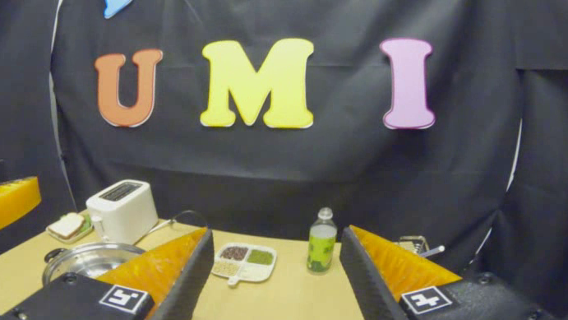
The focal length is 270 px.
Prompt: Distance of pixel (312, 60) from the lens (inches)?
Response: 28.3 inches

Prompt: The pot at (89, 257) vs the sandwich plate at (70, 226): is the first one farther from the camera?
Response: No

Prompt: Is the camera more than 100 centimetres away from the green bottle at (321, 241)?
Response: No

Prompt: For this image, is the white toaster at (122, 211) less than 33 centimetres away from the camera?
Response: No

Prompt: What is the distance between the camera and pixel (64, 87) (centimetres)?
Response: 77.0 centimetres

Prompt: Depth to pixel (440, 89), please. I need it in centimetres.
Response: 67.3 centimetres

